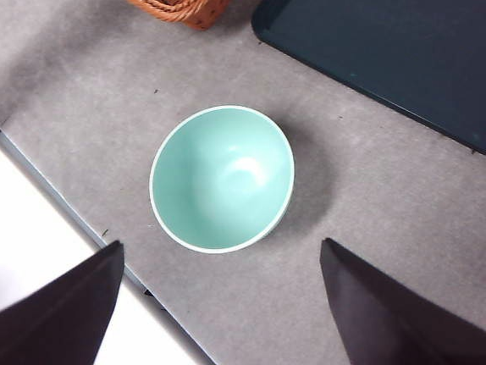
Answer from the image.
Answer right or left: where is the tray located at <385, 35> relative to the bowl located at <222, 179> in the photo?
right
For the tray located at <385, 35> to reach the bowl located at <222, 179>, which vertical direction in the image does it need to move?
down
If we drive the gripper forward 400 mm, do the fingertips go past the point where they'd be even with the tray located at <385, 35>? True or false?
True.
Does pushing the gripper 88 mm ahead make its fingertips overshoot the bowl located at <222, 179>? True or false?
False.
